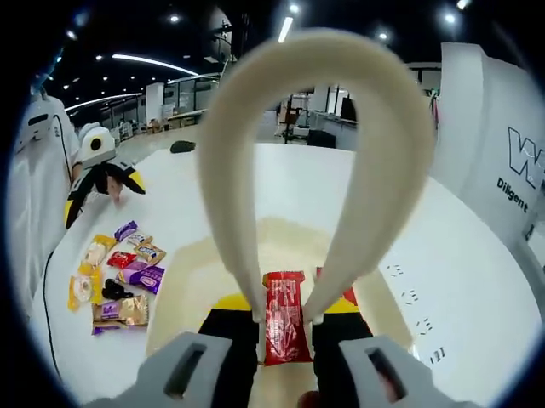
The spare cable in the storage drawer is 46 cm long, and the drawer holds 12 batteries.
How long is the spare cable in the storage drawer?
The spare cable is 46 cm long.

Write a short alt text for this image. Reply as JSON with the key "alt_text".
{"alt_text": "Wrist camera view of a robot gripper over a white table with wrapped snacks"}

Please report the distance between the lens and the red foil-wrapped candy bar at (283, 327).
about 0.3 ft

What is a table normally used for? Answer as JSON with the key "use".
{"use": "holding things on a flat surface while people work or eat"}

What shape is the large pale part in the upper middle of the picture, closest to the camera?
It is a curved arch, like an upside-down U.

